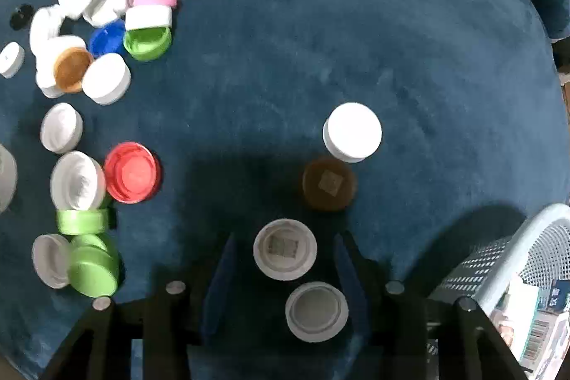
Which way does the brown cap located at 330,181 have to go in the picture to reach the white lid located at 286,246? Up or down?
down

Is the brown cap located at 330,181 more than 0.04 m wide?
No.

